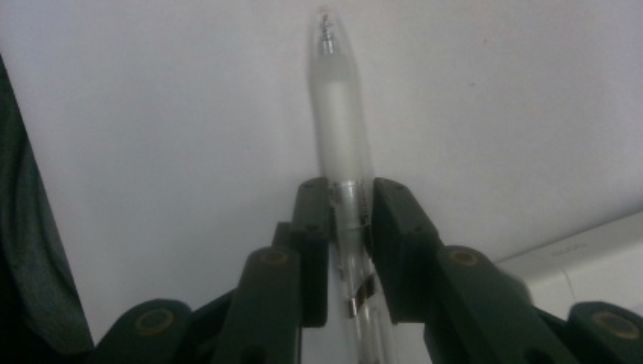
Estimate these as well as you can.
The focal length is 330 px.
point-to-point distance the surface at x=96, y=122–the surface at x=548, y=176	15.3 centimetres
camera-to-surface at x=366, y=149 distance	11.0 centimetres
the surface at x=141, y=96 range from camera	10.8 centimetres
the surface at x=102, y=210 depth from viewpoint	10.9 centimetres
depth reading for the surface at x=548, y=176	11.2 centimetres
true distance the surface at x=141, y=96 to the surface at x=366, y=149	7.6 centimetres
viewer distance to the surface at x=214, y=126	10.9 centimetres
